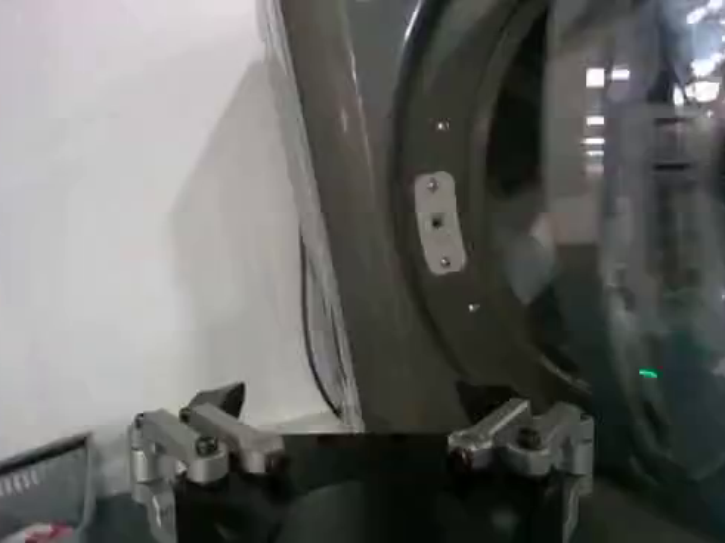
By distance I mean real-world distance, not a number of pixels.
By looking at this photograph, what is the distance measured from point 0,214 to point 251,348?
2.210 feet

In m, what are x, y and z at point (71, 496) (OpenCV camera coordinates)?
(-0.613, 0.474, 0.977)

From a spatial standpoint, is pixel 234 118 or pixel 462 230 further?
pixel 234 118

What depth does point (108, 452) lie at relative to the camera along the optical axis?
119.5cm

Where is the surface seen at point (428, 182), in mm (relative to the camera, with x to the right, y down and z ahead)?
(54, -74, 410)

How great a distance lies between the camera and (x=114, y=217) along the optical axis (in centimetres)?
114.1

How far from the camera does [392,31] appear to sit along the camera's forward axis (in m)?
0.379

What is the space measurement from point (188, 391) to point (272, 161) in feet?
2.037

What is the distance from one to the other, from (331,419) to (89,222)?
79.3 centimetres

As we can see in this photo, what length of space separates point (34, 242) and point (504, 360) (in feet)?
3.755

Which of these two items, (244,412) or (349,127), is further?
(244,412)

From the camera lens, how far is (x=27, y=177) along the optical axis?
109.7 cm

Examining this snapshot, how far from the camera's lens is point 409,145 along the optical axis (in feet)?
1.314

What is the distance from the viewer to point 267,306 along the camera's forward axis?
4.044 feet

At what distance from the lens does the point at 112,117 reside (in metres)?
1.119

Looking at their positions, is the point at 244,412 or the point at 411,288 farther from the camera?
the point at 244,412

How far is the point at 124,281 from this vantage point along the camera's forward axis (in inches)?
45.64

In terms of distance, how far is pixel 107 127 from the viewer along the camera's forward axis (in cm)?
111.9

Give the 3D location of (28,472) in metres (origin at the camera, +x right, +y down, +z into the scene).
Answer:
(-0.691, 0.417, 0.956)

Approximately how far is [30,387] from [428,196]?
1.197 metres

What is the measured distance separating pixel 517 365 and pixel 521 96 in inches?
9.00
